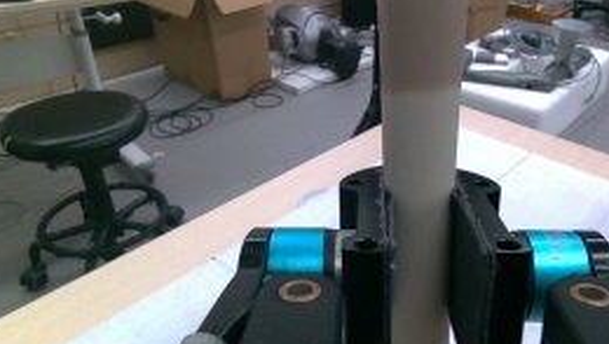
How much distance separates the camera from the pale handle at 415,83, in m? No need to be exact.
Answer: Looks like 0.08 meters.
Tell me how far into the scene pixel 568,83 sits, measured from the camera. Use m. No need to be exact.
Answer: It's 1.99 meters away.
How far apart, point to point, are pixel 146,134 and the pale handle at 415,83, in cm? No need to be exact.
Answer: 217 centimeters or so.
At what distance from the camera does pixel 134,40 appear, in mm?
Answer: About 2672 millimeters from the camera.
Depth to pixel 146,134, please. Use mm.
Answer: Close to 2147 millimeters.
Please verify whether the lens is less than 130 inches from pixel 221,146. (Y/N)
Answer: Y
